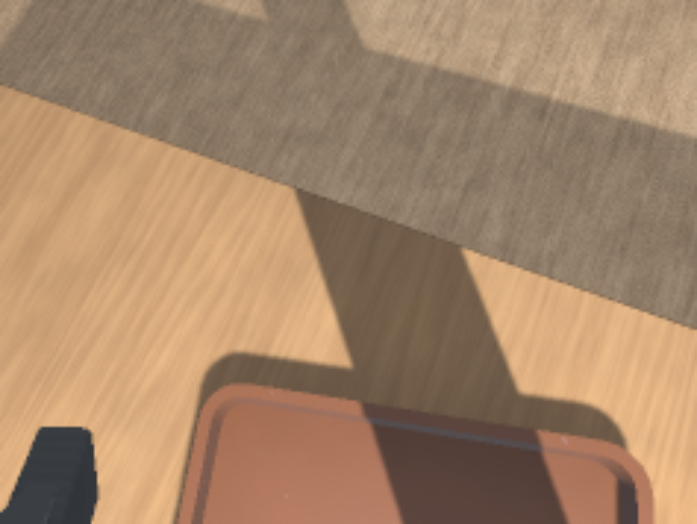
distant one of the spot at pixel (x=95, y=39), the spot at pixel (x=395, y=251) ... the spot at pixel (x=95, y=39)
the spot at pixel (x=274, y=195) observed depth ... 49.6 cm
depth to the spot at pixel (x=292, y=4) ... 164.7 cm
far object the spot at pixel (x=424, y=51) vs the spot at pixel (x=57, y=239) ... the spot at pixel (x=424, y=51)
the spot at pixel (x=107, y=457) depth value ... 43.9 cm
